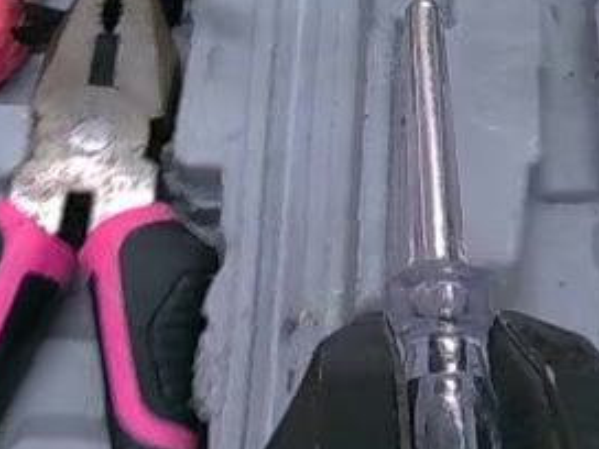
The spot at pixel (344,212) is at a depth of 14.5 centimetres.
Judging by eye, the spot at pixel (560,163) is 15.4 centimetres from the camera.
The camera is separated from the spot at pixel (430,320) by 9.6 centimetres.
The spot at pixel (573,267) is at a depth of 14.6 centimetres.
The scene depth at the spot at pixel (186,75) is 16.6 centimetres.
From the lens, the spot at pixel (529,133) is about 15.0 centimetres away.
